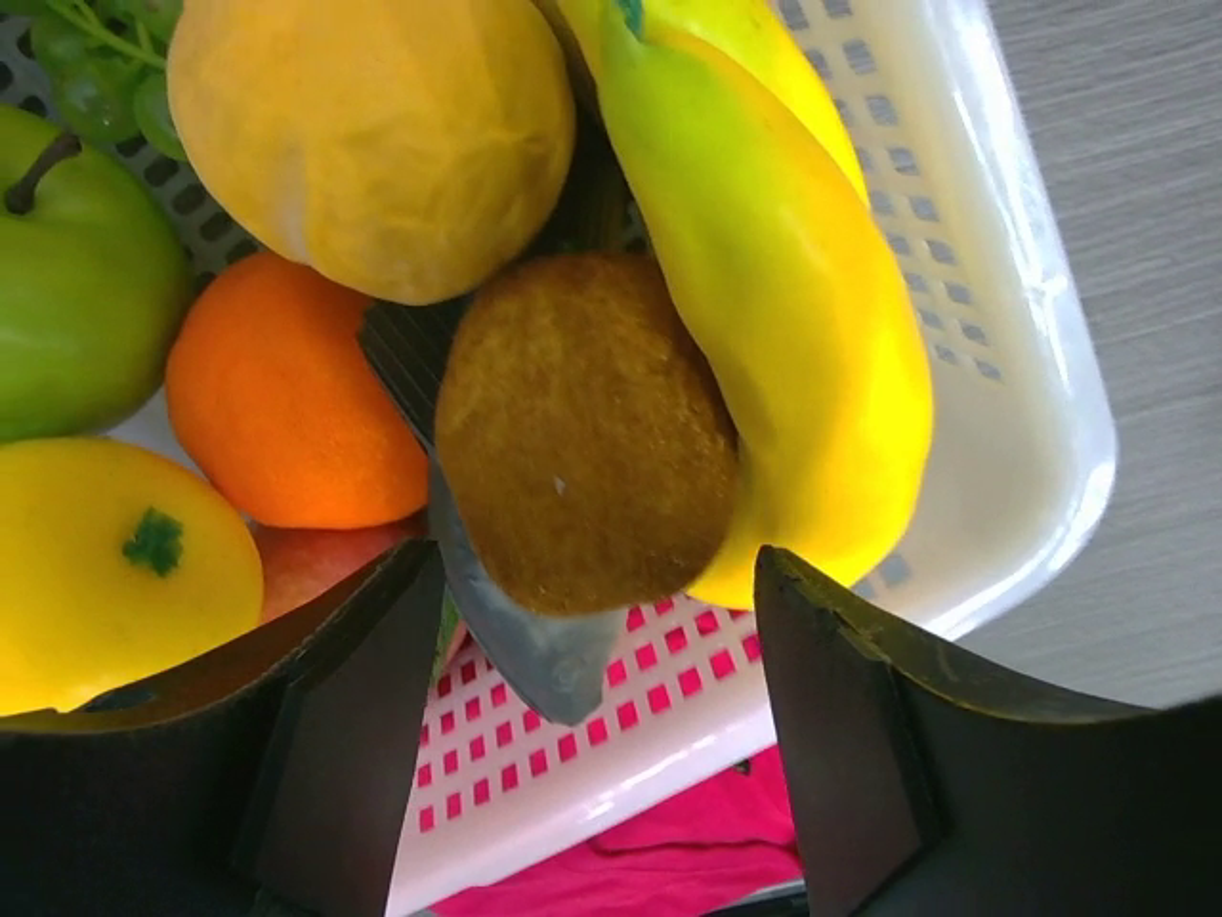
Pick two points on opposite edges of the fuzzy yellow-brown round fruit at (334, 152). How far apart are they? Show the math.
Physical size: about 5.6 cm
Edge pixels: (188, 152), (571, 152)
Size in pixels = 571 - 188 = 383 px
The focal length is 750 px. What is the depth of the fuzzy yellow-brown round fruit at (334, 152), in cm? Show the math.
Depth = focal length * physical size / size in pixels = 750 * 5.6 / 383 = 11.0 cm
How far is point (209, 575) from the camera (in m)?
0.164
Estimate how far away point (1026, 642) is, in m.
0.341
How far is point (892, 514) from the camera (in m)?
0.141
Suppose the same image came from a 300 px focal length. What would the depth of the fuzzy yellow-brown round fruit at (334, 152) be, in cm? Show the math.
Depth = focal length * physical size / size in pixels = 300 * 5.6 / 383 = 4.4 cm
